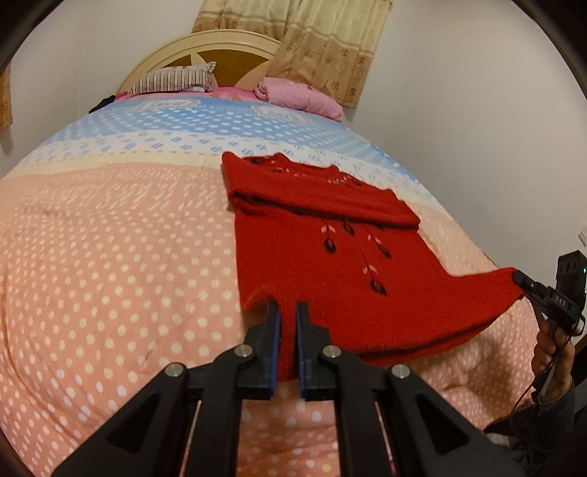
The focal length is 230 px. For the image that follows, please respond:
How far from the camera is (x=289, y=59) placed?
126.9cm

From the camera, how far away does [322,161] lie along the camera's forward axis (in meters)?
0.570

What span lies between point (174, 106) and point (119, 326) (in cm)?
97.6

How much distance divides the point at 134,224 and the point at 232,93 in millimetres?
1427

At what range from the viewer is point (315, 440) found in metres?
0.138

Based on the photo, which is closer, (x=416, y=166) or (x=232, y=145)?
(x=232, y=145)

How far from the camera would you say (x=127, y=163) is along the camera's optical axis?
34.0cm

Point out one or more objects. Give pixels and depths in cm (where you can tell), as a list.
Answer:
- headboard (206,48)
- red knitted sweater (330,264): 26.6 cm
- striped pillow (172,79): 102.7 cm
- pink pillow (301,95): 116.6 cm

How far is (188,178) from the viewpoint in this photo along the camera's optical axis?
1.145ft

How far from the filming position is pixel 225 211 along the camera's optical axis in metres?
0.305

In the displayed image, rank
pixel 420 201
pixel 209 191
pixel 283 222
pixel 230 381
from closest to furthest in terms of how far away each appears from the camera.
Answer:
1. pixel 230 381
2. pixel 283 222
3. pixel 209 191
4. pixel 420 201

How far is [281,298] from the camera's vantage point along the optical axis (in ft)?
0.405

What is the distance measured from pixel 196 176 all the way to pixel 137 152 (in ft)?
0.613

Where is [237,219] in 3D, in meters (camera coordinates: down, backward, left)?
(-0.041, -0.290, 0.065)

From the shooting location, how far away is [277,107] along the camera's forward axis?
3.639ft

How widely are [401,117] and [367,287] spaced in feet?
7.285

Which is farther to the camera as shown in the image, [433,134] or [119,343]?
[433,134]

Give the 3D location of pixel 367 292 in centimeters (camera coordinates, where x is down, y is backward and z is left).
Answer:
(4.8, -24.3, -9.1)
